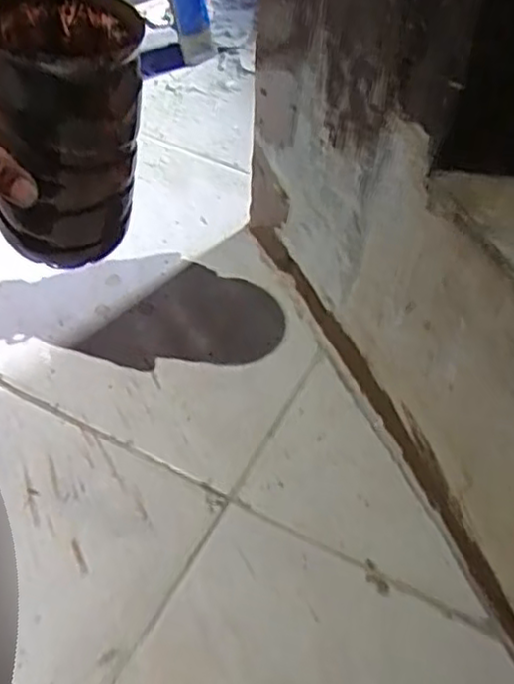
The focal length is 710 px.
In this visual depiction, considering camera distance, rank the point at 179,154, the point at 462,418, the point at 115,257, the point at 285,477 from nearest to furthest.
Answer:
the point at 462,418
the point at 285,477
the point at 115,257
the point at 179,154

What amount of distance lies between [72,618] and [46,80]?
295 mm

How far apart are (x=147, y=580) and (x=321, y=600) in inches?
4.07

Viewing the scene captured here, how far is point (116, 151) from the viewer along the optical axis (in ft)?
1.393

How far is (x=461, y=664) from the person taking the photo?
40.6 centimetres

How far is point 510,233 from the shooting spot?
0.338 meters

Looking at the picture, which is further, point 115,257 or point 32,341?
point 115,257

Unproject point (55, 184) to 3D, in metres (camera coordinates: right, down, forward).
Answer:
(-0.116, -0.092, 0.419)

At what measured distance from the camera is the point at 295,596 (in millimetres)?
429

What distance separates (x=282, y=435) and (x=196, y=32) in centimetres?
54.1

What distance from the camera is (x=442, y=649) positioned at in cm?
41.2

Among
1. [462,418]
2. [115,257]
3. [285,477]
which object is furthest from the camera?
[115,257]

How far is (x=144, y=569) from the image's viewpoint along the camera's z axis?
43.7 cm

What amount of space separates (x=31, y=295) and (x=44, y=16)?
22.8cm

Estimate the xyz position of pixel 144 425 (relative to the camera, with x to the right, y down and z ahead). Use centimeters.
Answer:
(-7.8, 5.7, 50.5)

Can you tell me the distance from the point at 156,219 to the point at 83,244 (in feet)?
0.636

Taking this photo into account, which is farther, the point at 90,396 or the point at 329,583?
the point at 90,396

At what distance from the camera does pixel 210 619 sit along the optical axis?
418 mm

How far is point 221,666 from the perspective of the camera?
15.83 inches

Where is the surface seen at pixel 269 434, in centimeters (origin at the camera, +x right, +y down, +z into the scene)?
(0.9, 6.3, 50.0)

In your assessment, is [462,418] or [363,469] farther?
[363,469]

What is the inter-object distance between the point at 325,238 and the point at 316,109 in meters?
0.096

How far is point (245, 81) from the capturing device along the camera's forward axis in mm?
808
